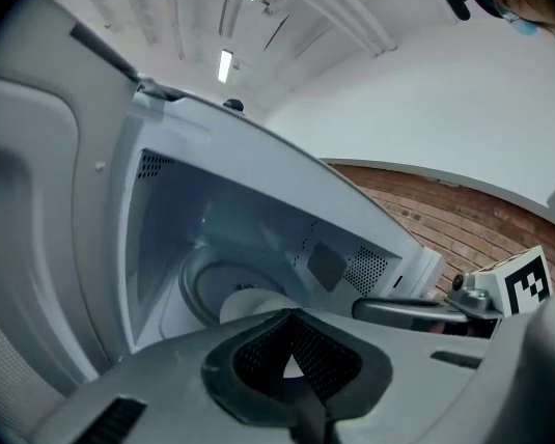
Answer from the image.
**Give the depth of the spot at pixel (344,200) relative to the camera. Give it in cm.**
Roughly 11.0 centimetres.

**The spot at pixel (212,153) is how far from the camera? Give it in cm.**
Roughly 7.6 centimetres.

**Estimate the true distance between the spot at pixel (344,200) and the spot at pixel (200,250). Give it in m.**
About 0.303 metres apart.

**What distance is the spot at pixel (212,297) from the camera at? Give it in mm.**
I'd say 213 millimetres.

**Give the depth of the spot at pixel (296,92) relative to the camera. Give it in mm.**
Somewhere near 2519 millimetres.

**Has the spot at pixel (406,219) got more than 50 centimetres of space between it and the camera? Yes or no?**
Yes.

